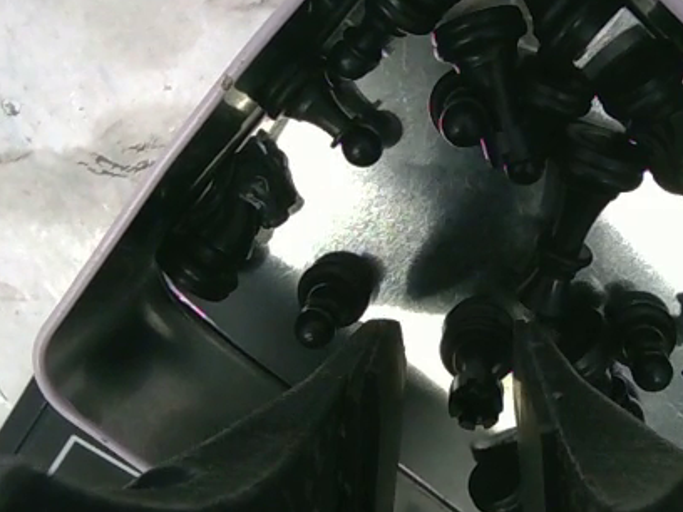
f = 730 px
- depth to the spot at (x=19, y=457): 18.4 centimeters
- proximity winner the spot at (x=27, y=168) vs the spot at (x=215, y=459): The spot at (x=215, y=459)
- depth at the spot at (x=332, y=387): 10.6 centimeters
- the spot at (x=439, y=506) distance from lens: 18.5 centimeters
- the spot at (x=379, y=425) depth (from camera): 11.3 centimeters
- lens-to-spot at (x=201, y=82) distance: 16.0 centimeters
